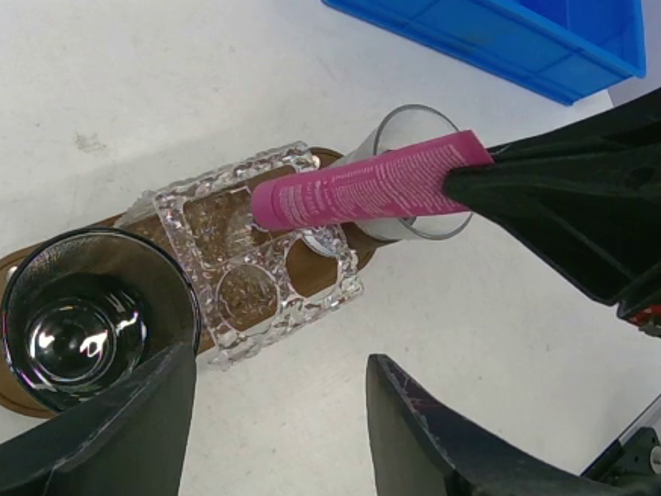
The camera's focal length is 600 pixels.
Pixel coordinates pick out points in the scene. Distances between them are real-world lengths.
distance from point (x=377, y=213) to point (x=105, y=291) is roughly 14 cm
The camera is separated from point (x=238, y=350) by 30 cm.
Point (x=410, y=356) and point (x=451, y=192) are 28 cm apart.
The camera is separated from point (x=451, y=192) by 24 cm.
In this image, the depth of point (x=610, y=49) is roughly 66 cm.
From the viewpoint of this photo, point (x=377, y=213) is 28 cm away.
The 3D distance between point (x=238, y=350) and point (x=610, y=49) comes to 56 cm.
